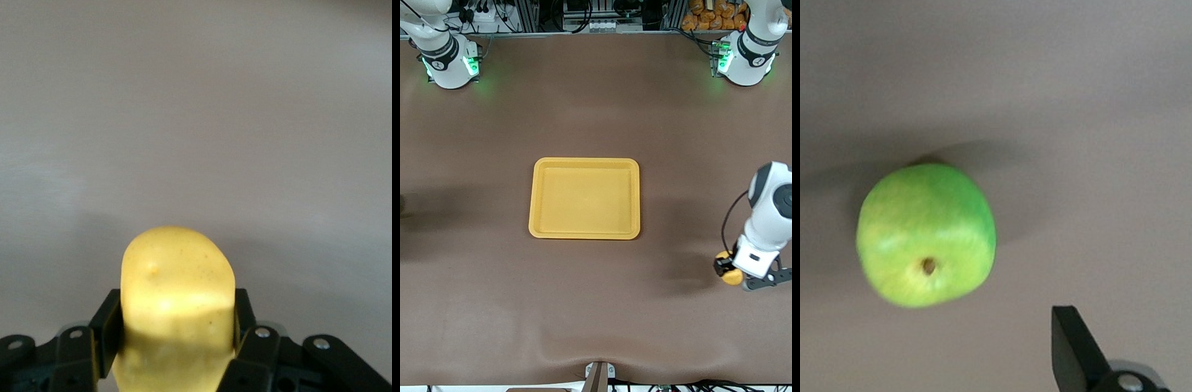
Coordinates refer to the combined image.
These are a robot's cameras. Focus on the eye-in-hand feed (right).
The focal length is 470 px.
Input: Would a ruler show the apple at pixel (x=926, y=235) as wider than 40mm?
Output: yes
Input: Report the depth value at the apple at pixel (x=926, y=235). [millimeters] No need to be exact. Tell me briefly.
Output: 257mm or so.
